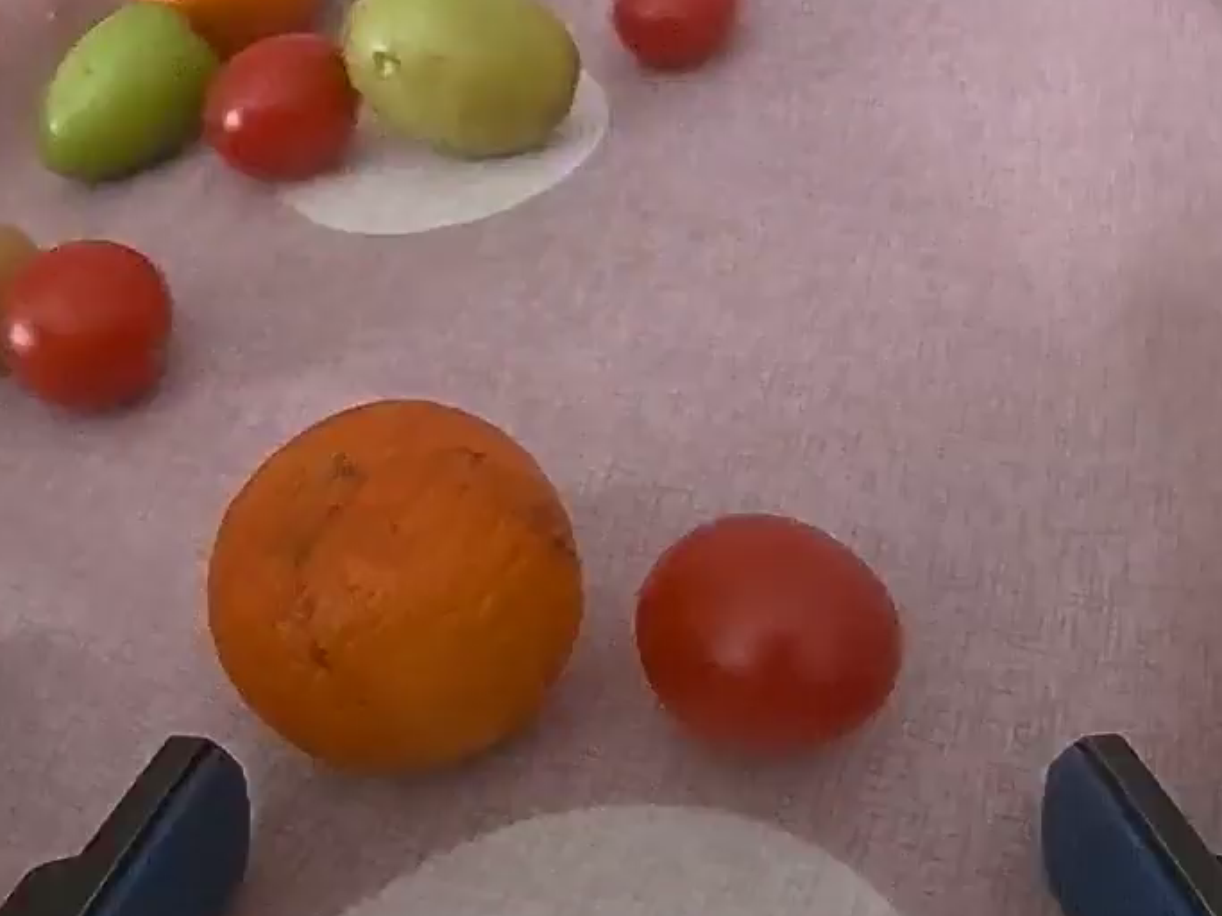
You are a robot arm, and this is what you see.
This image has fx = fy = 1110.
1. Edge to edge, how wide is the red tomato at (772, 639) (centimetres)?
2.8 centimetres.
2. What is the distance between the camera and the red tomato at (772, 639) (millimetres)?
110 millimetres.
